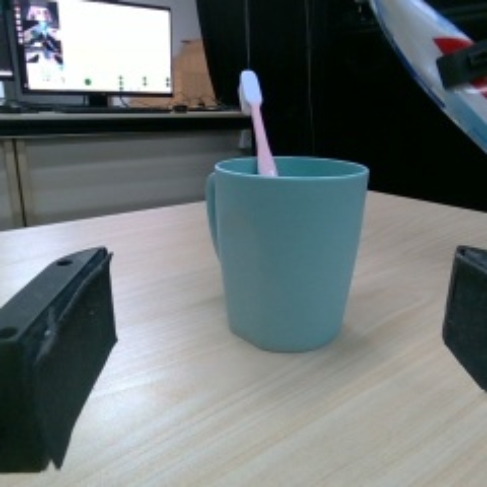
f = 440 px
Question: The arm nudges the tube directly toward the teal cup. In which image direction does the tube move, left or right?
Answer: left

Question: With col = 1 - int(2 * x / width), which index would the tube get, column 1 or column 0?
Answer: column 0

